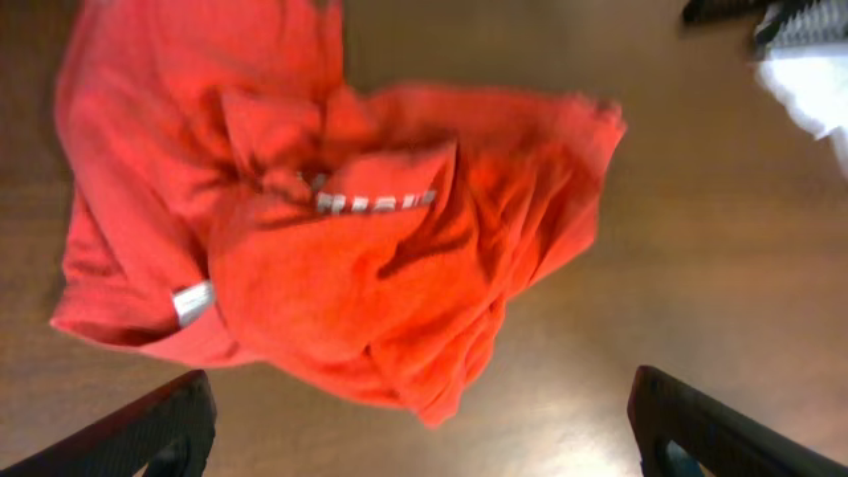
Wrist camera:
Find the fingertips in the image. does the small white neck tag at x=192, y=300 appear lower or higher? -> Higher.
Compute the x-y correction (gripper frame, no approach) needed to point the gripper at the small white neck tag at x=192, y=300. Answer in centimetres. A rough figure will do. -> Left: 15 centimetres, then down: 9 centimetres.
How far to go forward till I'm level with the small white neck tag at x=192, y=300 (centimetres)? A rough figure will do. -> 17 centimetres.
